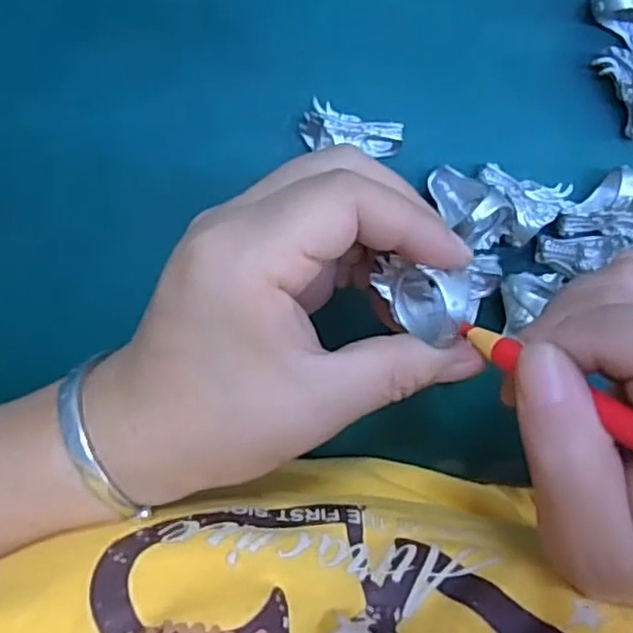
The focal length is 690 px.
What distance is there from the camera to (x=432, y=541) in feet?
0.72

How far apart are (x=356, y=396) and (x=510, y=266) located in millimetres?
126

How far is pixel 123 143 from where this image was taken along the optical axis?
28.3 cm

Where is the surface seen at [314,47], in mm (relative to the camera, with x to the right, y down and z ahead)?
(0, -110, 276)

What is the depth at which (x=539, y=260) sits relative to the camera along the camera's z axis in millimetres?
280

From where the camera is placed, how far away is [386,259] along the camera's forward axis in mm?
205

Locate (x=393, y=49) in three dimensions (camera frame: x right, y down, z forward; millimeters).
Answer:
(33, -111, 277)

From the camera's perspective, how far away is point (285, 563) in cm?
20.5

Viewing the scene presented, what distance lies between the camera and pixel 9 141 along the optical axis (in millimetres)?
284

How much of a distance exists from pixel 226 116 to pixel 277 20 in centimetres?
4.4

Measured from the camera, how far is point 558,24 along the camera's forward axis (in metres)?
0.28

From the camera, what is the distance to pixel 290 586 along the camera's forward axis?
0.20 meters

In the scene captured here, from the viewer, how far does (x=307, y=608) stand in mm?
196

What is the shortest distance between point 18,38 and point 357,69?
133 mm

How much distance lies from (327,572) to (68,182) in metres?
0.18

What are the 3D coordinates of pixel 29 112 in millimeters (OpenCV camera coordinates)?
(-112, -82, 282)
